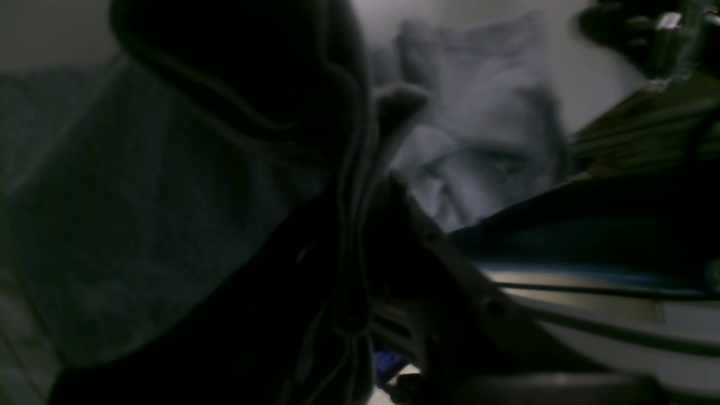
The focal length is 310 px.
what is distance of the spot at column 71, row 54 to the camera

Approx. 160 millimeters.

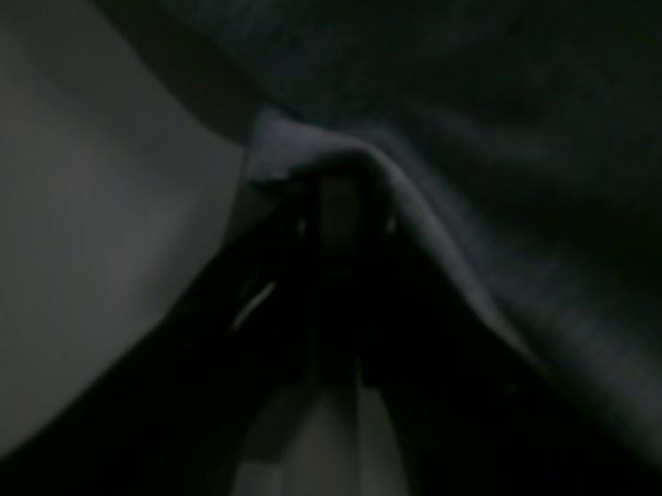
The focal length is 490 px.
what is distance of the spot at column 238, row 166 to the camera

Approx. 104 millimeters.

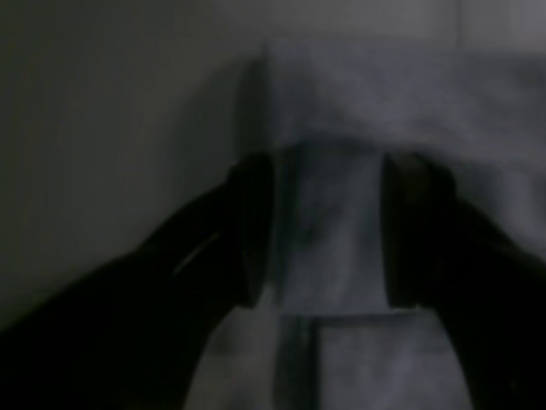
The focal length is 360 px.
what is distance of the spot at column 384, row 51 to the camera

Approx. 141 millimeters.

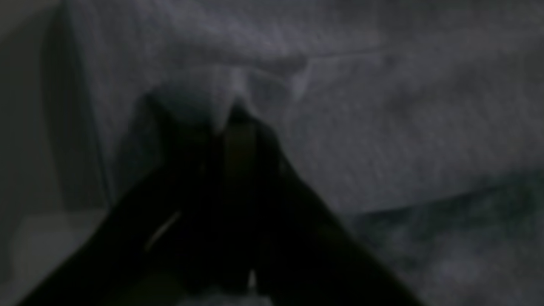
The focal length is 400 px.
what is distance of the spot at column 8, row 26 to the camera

Approx. 128 millimeters.

